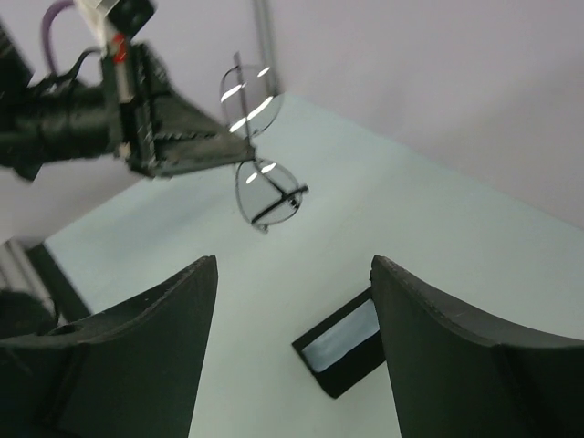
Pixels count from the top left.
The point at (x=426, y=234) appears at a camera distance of 65.2 centimeters.
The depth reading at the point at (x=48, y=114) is 26.7 centimeters.
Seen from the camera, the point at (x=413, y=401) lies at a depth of 9.4 centimeters.
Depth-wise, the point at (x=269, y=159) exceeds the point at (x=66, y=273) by 15.7 centimeters.
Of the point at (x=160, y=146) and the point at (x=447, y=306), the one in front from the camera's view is the point at (x=447, y=306).
